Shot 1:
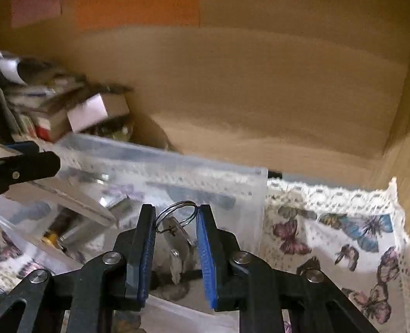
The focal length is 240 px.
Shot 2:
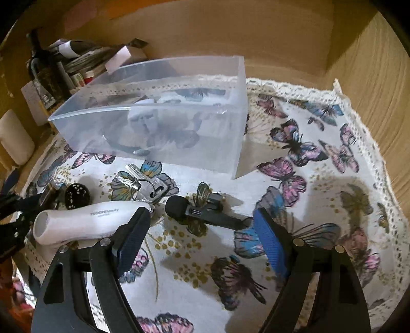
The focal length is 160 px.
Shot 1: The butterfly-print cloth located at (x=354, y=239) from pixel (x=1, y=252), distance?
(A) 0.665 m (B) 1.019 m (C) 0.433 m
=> (C) 0.433 m
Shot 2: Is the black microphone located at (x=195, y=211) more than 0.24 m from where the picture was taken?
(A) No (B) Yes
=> (A) No
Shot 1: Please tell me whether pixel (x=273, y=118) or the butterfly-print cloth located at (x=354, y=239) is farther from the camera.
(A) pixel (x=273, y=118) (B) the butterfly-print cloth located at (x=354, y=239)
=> (A) pixel (x=273, y=118)
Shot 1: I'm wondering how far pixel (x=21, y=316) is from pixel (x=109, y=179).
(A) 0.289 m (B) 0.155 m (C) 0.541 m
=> (A) 0.289 m
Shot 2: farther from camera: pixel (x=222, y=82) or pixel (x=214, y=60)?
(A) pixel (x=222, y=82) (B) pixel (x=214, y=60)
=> (A) pixel (x=222, y=82)
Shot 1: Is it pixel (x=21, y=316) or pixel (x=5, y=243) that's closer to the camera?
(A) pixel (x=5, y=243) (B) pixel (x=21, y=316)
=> (B) pixel (x=21, y=316)
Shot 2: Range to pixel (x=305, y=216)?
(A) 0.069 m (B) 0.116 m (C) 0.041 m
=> (B) 0.116 m
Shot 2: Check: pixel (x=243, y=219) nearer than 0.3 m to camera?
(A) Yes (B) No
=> (A) Yes
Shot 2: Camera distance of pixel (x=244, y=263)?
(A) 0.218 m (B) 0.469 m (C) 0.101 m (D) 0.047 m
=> (C) 0.101 m
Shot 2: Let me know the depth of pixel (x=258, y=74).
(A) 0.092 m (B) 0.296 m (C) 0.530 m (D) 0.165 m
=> (B) 0.296 m
